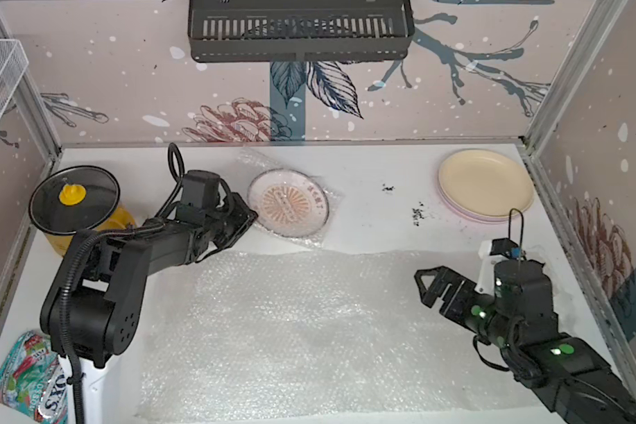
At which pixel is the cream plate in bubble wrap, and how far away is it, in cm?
(478, 181), 113.8 cm
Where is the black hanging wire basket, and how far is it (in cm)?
(374, 23), 95.8 cm
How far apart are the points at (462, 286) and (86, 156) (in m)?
0.917
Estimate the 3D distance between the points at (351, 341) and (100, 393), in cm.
46.5
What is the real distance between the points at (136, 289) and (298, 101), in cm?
74.3
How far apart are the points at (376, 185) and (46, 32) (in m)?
0.784
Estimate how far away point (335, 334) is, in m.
0.906
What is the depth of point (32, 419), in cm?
82.2
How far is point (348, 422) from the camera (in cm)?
82.4
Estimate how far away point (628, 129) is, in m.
0.922
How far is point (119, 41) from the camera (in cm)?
106.7
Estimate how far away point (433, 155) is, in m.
1.197
